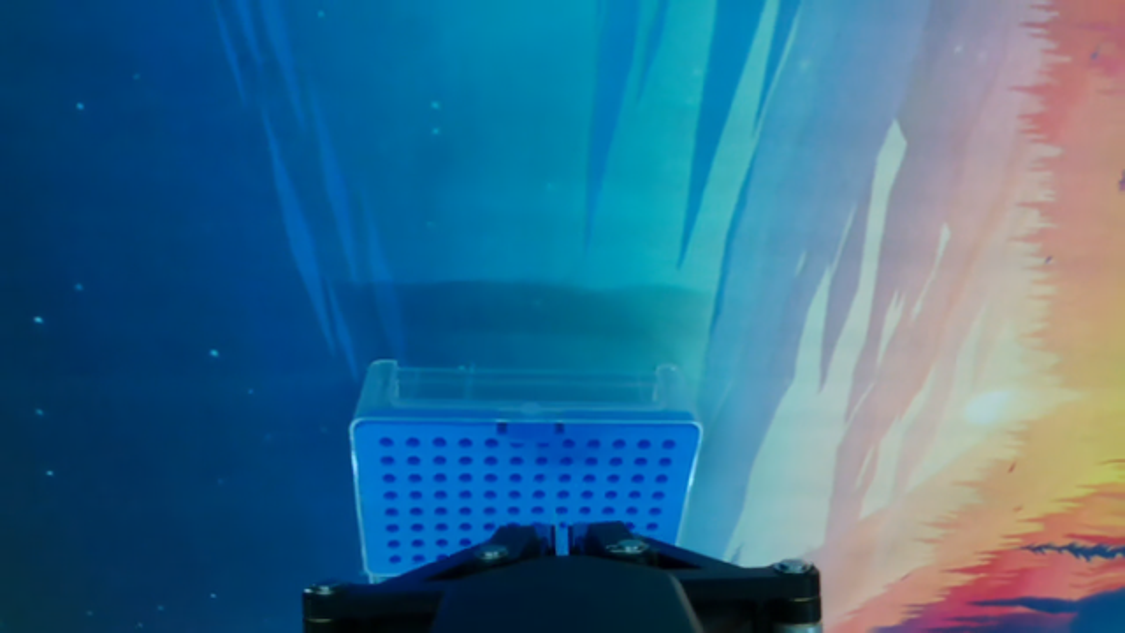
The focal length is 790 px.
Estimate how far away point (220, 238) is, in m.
0.264
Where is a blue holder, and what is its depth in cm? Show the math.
Pixel: (489, 449)
Opposite edges: (355, 473), (698, 430)
Apparent size = √((698 - 355)² + (473 - 430)²) = 346 px
Real size ≈ 12.4 cm
Depth = focal length × real size / apparent size = 790 × 12.4 / 346 = 28.3 cm
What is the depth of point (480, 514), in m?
0.300
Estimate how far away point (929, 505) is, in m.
0.362
